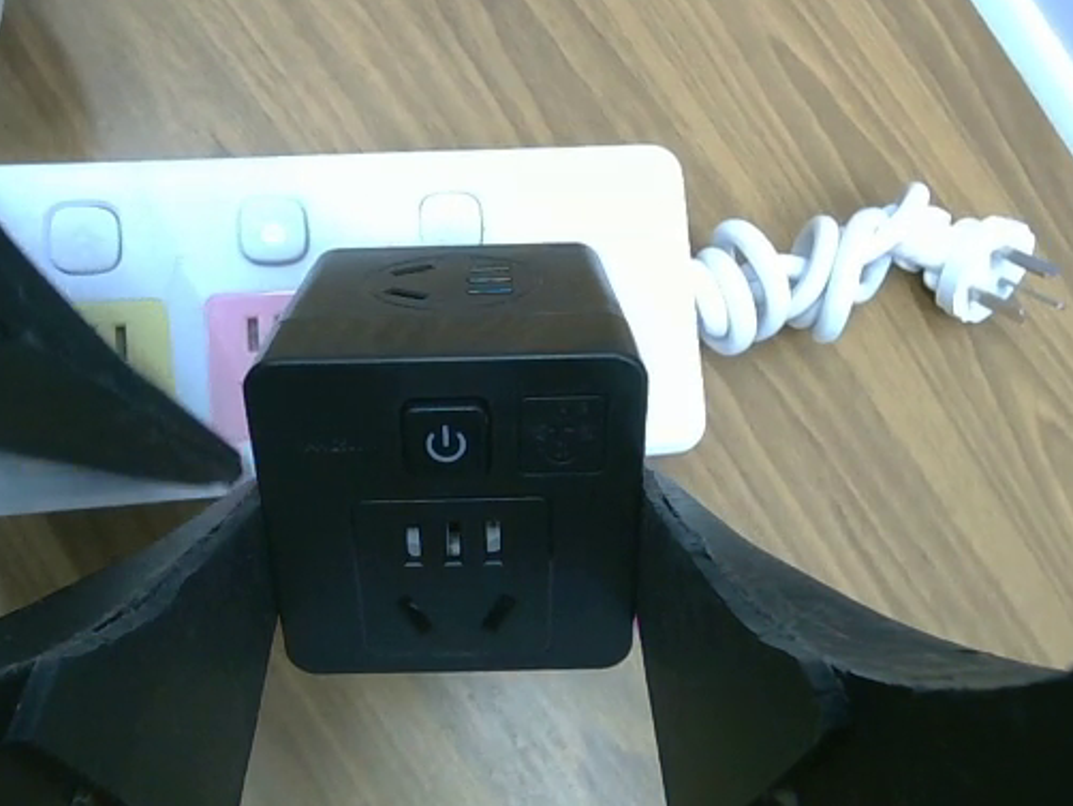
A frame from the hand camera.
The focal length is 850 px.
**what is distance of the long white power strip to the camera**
7.5 inches.

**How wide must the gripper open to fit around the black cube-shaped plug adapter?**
That'd be about 2.3 inches.

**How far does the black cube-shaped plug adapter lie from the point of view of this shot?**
Estimated at 4.8 inches.

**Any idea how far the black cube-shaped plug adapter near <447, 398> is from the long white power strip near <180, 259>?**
approx 3.9 inches

